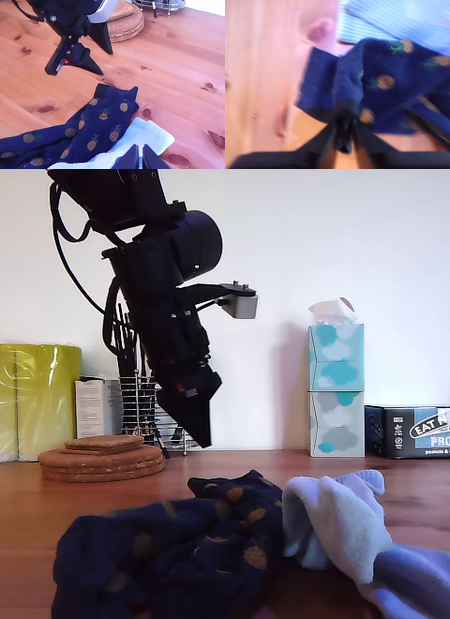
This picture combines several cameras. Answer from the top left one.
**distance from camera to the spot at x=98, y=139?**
Roughly 39.1 cm.

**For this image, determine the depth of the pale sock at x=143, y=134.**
I'd say 39.0 cm.

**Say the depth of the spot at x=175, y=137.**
40.1 cm from the camera.

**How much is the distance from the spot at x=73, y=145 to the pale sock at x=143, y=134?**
11.1 cm

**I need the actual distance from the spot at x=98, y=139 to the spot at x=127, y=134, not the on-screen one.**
About 5.0 cm apart.

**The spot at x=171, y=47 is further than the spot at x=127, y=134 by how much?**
by 19.9 cm

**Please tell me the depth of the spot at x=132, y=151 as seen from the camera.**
It's 11.8 cm away.

